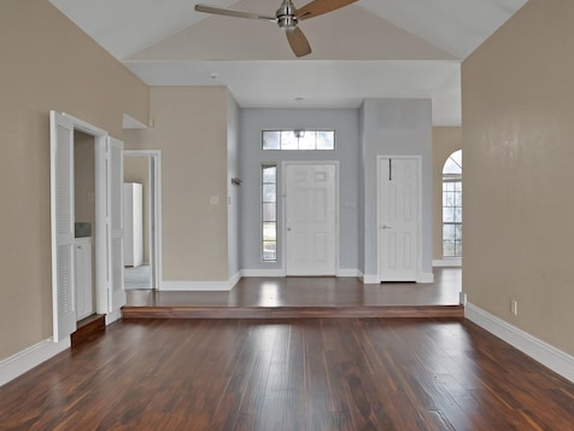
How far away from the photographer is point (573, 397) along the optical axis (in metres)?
2.73

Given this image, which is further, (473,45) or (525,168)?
(473,45)

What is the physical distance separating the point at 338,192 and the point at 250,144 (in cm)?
166

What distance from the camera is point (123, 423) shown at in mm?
2463

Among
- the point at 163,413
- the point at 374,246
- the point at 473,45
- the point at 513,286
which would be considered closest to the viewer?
the point at 163,413

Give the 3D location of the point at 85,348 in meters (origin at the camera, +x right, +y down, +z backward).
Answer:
(-1.75, 1.15, -3.96)

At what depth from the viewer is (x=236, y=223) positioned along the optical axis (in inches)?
280

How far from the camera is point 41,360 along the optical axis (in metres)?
3.53

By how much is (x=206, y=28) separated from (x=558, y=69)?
3.51m

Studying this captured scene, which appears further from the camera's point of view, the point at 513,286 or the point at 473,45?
the point at 473,45

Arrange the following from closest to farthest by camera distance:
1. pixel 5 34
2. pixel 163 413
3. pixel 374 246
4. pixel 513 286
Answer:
pixel 163 413, pixel 5 34, pixel 513 286, pixel 374 246

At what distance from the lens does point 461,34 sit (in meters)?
4.45

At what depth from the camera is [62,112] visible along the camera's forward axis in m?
3.83

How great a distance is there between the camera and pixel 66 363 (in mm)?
3519

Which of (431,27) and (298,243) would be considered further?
(298,243)

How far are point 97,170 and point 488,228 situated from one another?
3952mm

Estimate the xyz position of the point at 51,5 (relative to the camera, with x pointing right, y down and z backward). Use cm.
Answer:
(-189, -169, -372)

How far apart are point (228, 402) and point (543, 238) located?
8.46ft

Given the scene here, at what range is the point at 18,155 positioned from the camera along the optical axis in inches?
131

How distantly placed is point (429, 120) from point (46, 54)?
509 centimetres

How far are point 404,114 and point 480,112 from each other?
2328mm

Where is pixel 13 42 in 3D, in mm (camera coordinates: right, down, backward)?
(-1934, -1221, -3287)

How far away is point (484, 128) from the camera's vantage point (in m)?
4.40
